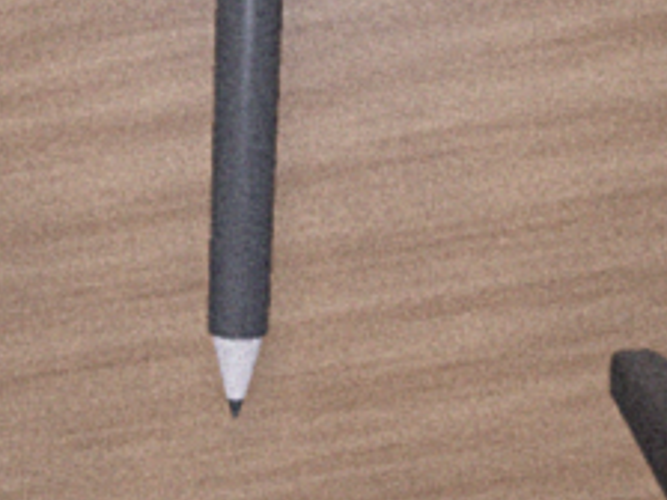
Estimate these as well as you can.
- the marker at pixel column 245, row 147 observed depth: 22.3 centimeters
- the surface at column 430, row 186 distance from lens: 24.1 centimeters
- the surface at column 260, row 403 distance from viewpoint: 25.5 centimeters
- distance camera to the surface at column 358, row 364: 25.3 centimeters
- the surface at column 448, row 141 depth value: 23.8 centimeters
